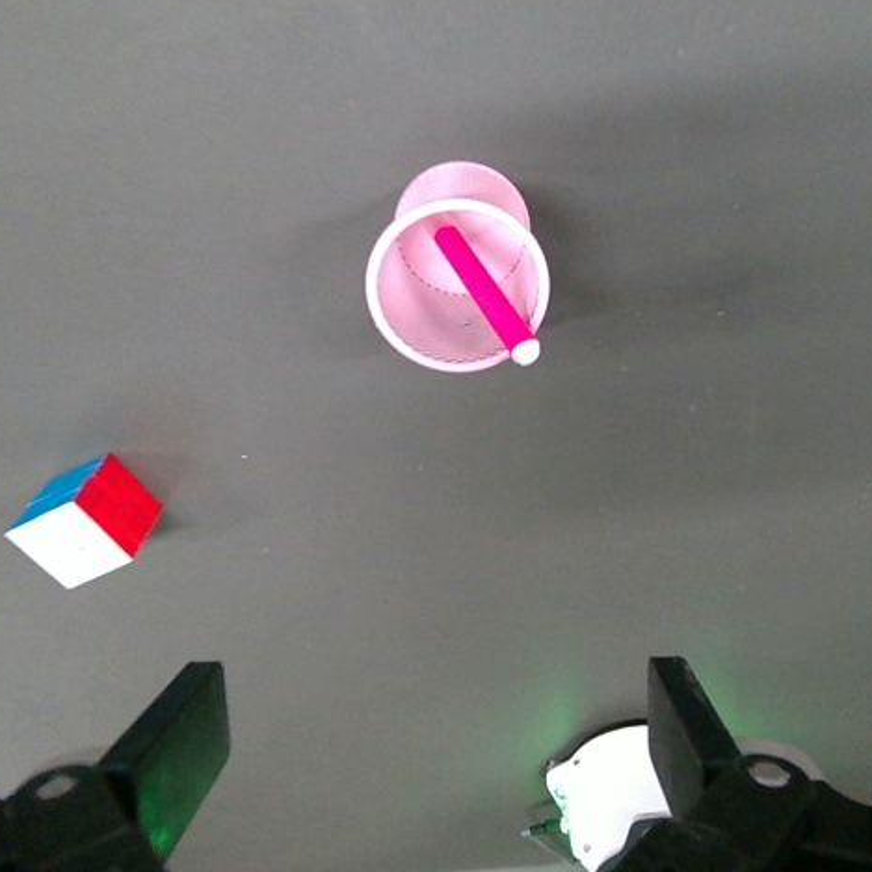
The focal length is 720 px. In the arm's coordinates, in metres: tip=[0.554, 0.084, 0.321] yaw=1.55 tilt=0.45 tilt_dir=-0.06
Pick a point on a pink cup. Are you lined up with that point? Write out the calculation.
Pink cup: pixel (428, 315)
Spot straight below the gripper: (474, 264)
Gap right in the image ~ -0.026 m
Gap up in the image ~ -0.014 m
Image right, in the arm's axes = (cos(yaw), sin(yaw)) = (cos(1.55), sin(1.55)) = (0.021, 1.000)
Image up, in the arm's axes = (-sin(yaw), cos(yaw)) = (-1.000, 0.021)
Move = gap right * image right + gap up * image up = -0.026 * (0.021, 1.000) + (-0.014) * (-1.000, 0.021) = (0.013, -0.026) m
New position = tip + move = (0.554, 0.084) + (0.013, -0.026) = (0.567, 0.058) m
Distance to move = sqrt(0.013**2 + (-0.026)**2) = 0.029 m
Lined up (within 0.02 m)? 0.029 >= 0.02, so no
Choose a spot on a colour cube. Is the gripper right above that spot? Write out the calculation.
Colour cube: pixel (84, 527)
Spot straight below the gripper: (474, 264)
Gap right in the image ~ -0.265 m
Gap up in the image ~ -0.158 m
Image right, in the arm's axes = (cos(yaw), sin(yaw)) = (cos(1.55), sin(1.55)) = (0.021, 1.000)
Image up, in the arm's axes = (-sin(yaw), cos(yaw)) = (-1.000, 0.021)
Move = gap right * image right + gap up * image up = -0.265 * (0.021, 1.000) + (-0.158) * (-1.000, 0.021) = (0.152, -0.268) m
New position = tip + move = (0.554, 0.084) + (0.152, -0.268) = (0.706, -0.184) m
Distance to move = sqrt(0.152**2 + (-0.268)**2) = 0.308 m
Lined up (within 0.02 m)? 0.308 >= 0.02, so no
